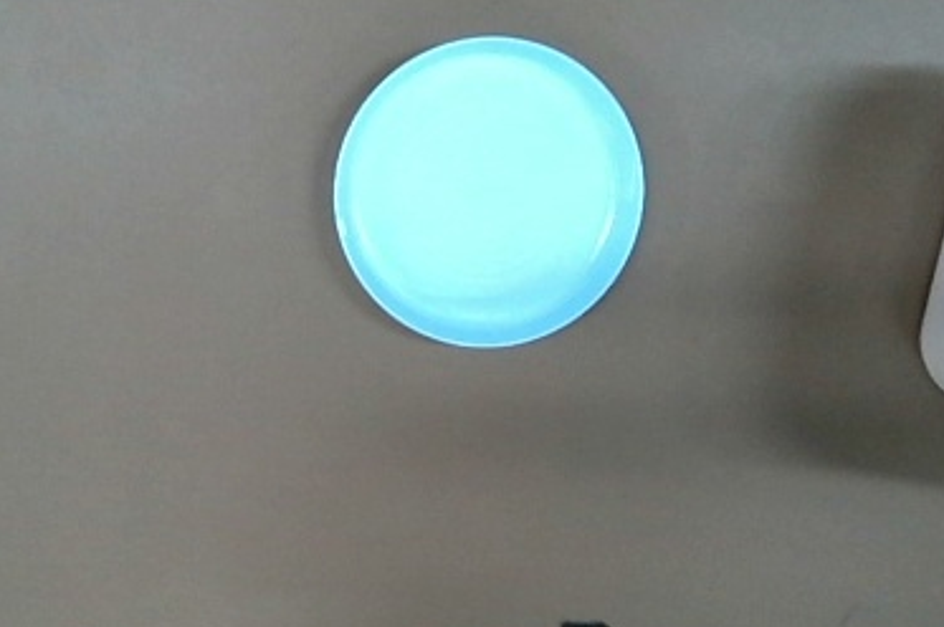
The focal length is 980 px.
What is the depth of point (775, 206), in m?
0.608
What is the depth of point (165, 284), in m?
0.615
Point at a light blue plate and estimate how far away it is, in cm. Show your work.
Location: (487, 183)
Edge pixels: (335, 192), (644, 192)
Span in the image = 644 - 335 = 309 px
Actual span ≈ 18.6 cm
Depth = focal length · actual span / span in the image = 980 · 18.6 / 309 = 59.0 cm
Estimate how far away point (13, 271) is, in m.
0.614
